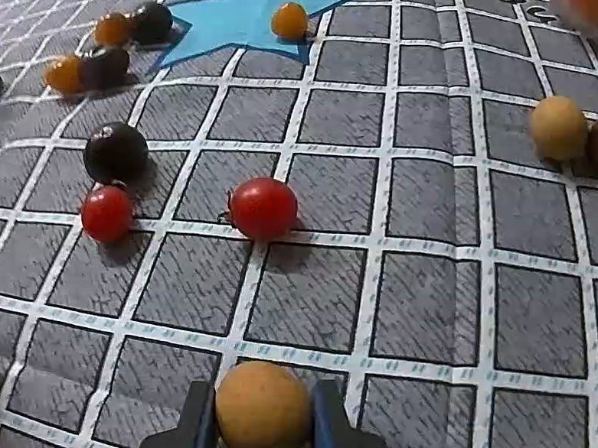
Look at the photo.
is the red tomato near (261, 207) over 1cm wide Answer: yes
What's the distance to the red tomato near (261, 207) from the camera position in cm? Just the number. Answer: 15.0
